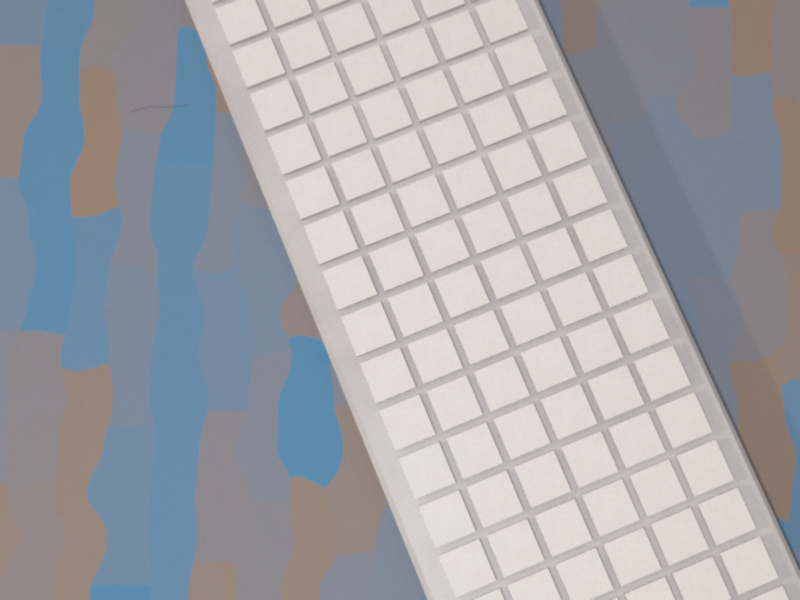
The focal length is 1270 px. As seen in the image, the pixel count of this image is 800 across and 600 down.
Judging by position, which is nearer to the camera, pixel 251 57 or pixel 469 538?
pixel 469 538

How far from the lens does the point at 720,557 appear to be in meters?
0.463

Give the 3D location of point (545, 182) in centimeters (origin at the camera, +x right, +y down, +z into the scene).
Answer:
(5.6, -4.5, 49.0)

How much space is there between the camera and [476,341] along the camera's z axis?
0.475 m

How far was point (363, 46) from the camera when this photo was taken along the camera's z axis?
0.500 meters

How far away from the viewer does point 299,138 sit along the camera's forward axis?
489 mm

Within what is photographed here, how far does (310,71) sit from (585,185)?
0.115 meters

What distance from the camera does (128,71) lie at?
1.679 ft

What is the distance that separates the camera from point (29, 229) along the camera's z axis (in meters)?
0.500

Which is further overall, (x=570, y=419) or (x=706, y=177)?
(x=706, y=177)

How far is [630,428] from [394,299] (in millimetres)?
100

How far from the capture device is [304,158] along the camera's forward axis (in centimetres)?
48.8

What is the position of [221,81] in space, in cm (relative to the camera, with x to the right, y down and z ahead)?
(-7.0, -8.6, 49.7)

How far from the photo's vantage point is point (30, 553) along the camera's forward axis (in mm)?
476

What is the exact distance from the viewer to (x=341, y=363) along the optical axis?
476 millimetres

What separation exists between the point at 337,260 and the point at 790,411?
0.602ft

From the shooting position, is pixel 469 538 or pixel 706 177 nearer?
pixel 469 538

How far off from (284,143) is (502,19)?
9.9 cm

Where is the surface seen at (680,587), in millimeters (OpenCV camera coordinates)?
(101, 104, 459)

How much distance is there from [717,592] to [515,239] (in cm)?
14.9

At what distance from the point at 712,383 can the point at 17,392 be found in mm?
265
